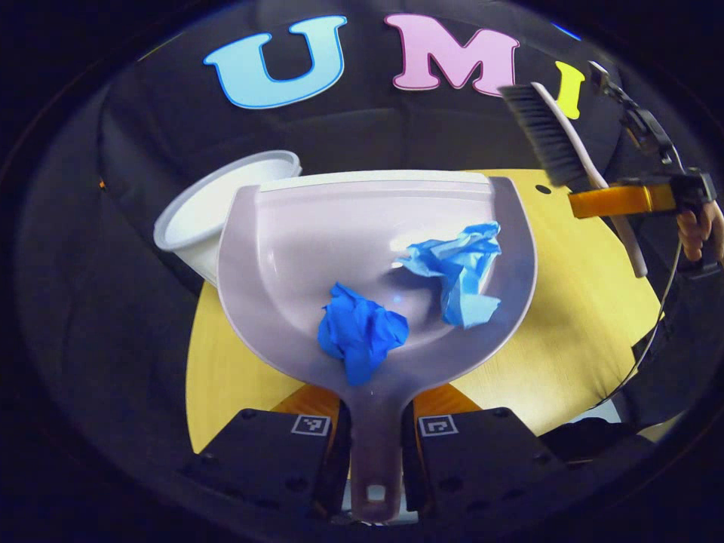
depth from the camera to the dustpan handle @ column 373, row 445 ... 9 centimeters
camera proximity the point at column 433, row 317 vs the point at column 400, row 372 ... The point at column 400, row 372
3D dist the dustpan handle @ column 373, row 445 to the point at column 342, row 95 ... 40 centimeters
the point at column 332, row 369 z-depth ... 12 centimeters
